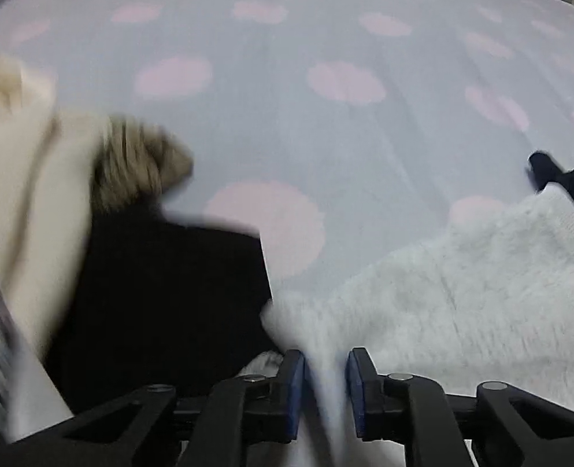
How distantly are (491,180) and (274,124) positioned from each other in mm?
159

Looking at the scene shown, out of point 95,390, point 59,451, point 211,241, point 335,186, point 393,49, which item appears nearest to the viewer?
point 59,451

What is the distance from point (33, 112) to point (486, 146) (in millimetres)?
311

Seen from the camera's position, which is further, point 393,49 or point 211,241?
point 393,49

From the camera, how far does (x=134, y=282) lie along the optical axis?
6.49 inches

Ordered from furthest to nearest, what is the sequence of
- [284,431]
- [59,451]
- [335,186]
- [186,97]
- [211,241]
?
1. [186,97]
2. [335,186]
3. [211,241]
4. [284,431]
5. [59,451]

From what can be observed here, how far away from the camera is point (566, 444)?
0.057 m

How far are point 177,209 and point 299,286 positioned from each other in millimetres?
84

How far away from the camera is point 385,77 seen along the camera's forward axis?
14.28 inches

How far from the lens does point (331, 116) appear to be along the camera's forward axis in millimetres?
310

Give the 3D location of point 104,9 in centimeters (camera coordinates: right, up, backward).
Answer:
(-24.6, 29.3, -46.9)

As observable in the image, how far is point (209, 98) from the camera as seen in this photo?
1.040 feet

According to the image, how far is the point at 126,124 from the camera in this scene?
23.4 centimetres

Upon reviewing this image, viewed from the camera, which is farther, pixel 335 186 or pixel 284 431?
pixel 335 186

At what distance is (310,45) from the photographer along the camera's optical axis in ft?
1.300

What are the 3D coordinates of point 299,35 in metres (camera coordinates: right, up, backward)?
(0.009, 0.207, -0.414)

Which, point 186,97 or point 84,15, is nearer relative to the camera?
point 186,97

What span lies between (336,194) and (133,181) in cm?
11.7

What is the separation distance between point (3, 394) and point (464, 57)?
0.494 metres

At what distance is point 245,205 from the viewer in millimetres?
242

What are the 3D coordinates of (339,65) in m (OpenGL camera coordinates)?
(0.046, 0.156, -0.371)

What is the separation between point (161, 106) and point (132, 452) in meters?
0.285

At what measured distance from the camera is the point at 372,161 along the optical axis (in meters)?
0.276
